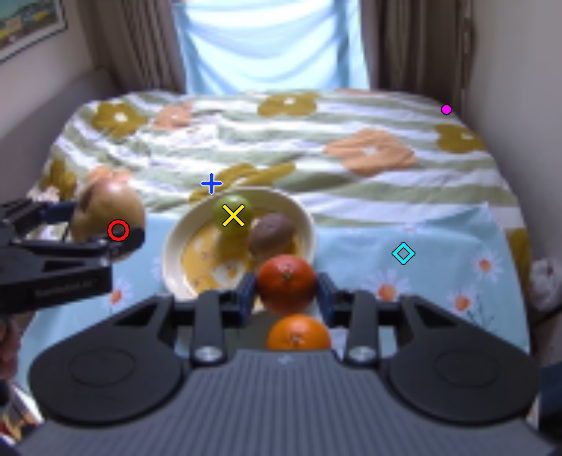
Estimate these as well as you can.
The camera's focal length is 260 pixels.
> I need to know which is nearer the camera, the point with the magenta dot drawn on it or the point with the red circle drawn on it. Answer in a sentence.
When the point with the magenta dot drawn on it and the point with the red circle drawn on it are compared by distance to the camera, the closer is the point with the red circle drawn on it.
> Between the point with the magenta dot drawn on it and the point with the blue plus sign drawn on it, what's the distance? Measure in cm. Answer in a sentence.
Between the point with the magenta dot drawn on it and the point with the blue plus sign drawn on it, the distance is 109.9 cm.
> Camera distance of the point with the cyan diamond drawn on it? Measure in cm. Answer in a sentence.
From the viewpoint of this photo, the point with the cyan diamond drawn on it is 31.1 cm away.
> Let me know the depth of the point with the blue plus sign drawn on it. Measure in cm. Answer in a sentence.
The photo places the point with the blue plus sign drawn on it at a depth of 79.0 cm.
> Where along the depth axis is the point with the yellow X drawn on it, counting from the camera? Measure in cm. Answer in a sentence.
In camera coordinates, the point with the yellow X drawn on it has a depth of 33.2 cm.
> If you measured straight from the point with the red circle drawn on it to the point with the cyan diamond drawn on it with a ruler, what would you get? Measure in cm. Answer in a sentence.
The Euclidean distance from the point with the red circle drawn on it to the point with the cyan diamond drawn on it measures 31.3 cm.
